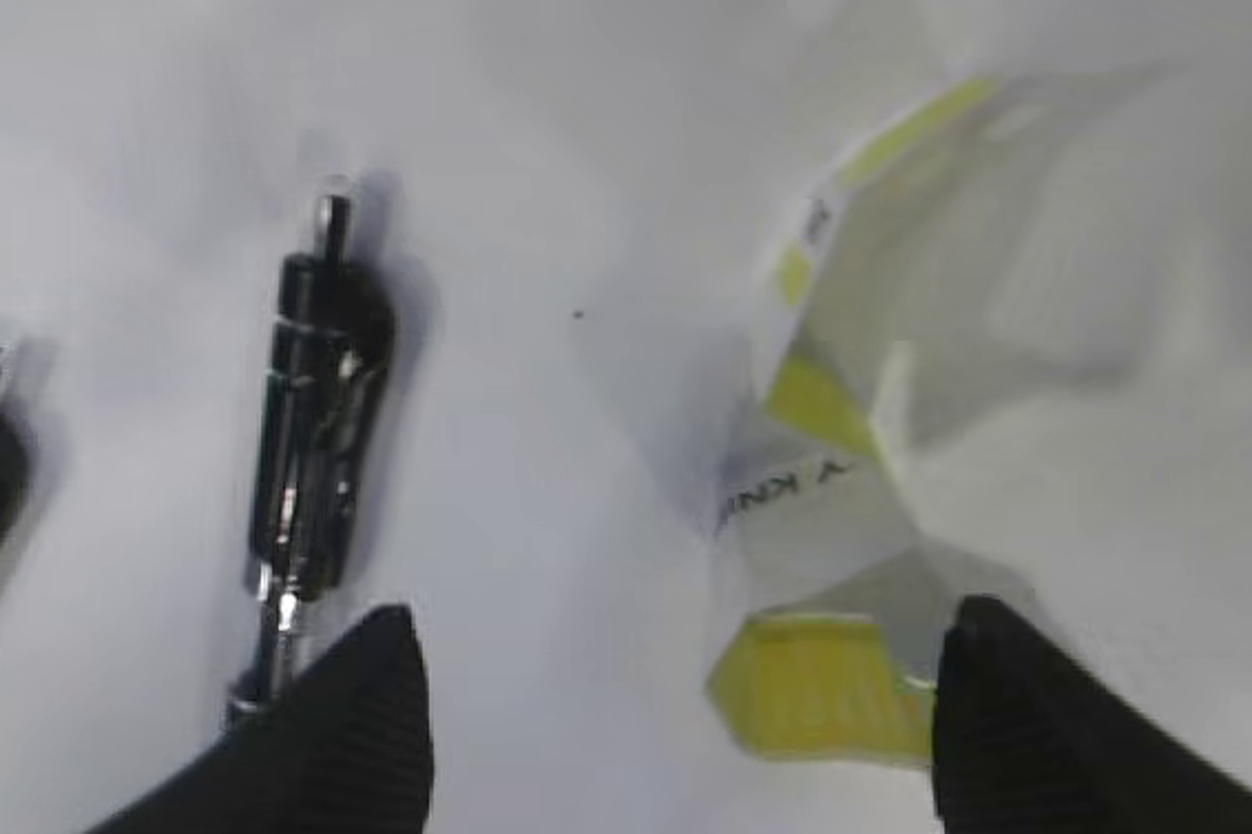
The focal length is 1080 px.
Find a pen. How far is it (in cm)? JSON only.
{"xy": [335, 326], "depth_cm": 14.6}
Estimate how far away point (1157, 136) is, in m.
0.145
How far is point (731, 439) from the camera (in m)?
0.160
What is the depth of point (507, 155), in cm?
14.9
